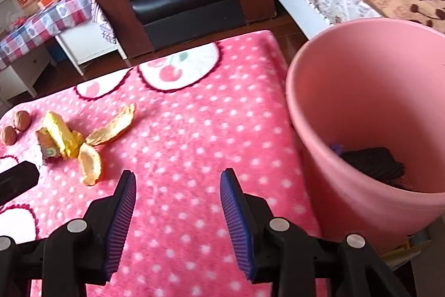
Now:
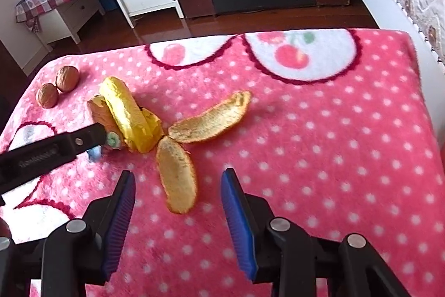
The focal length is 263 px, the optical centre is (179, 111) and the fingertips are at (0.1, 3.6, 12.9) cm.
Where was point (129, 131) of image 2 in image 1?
[62, 145]
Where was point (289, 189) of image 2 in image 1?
[161, 160]
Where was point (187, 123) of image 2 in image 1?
[98, 132]
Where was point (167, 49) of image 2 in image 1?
[88, 86]
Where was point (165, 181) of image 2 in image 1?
[85, 172]
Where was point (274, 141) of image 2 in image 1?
[153, 132]
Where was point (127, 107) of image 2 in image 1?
[60, 129]
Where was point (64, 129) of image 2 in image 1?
[23, 156]
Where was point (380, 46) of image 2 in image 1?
[239, 47]
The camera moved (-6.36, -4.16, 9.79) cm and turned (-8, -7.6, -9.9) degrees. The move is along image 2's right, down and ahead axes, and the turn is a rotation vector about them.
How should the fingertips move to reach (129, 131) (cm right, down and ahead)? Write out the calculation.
In image 1: (62, 145)
Lens distortion: large, but it has little effect on this depth
Without the rotation = (62, 145) rotated by (8, 7.6, 9.9) degrees = (101, 91)
Parallax in y = 91 - 131 = -40 px
Pixels from centre = 91 - 111 = -20 px
Depth = (focal length * move down - pixels from centre * move ahead) / parallax = (263 * (-4.16) - (-20) * 9.79) / (-40) = (-1094.08 - (-195.8)) / (-40) = -898.28 / (-40) = 22.5 cm
Right of the camera = (x - centre x) * depth / focal length = (129 - 179) * 22.5 / 263 = -4.3 cm
Down from the camera = (y - centre y) * depth / focal length = (131 - 111) * 22.5 / 263 = 1.7 cm
From the fingertips = (right, down, depth) - fingertips = (-4.3, 1.7, 22.5) - (0.1, 3.6, 12.9) = (-4.4, -1.9, 9.6) cm
Is that point where the fingertips would close? no
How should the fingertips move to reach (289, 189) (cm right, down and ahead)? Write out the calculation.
In image 1: (161, 160)
Lens distortion: too large to triangulate
Depth by eye ~ 16.1 cm
Right of the camera ~ 7.5 cm
Down from the camera ~ 5.3 cm
From the fingertips = (right, down, depth) - fingertips = (7.5, 5.3, 16.1) - (0.1, 3.6, 12.9) = (7.4, 1.7, 3.2) cm
Is that point where the fingertips would close? no
